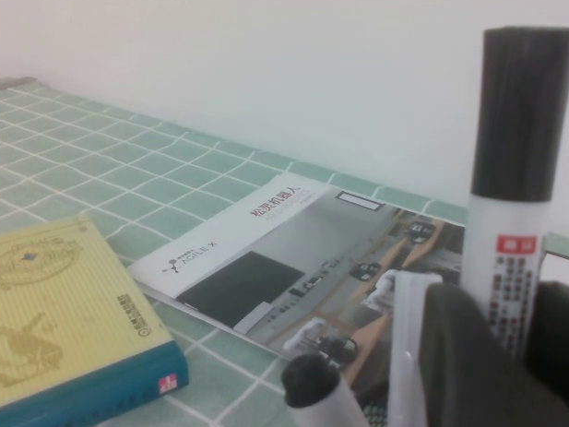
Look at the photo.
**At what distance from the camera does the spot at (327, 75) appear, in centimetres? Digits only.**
51.0

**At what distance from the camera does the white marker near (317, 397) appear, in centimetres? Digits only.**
13.4

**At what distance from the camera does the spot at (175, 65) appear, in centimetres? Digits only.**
61.4

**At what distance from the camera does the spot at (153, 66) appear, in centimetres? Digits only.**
63.5

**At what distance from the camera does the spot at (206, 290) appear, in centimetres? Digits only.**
37.8

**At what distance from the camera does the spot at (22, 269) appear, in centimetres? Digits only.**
36.0

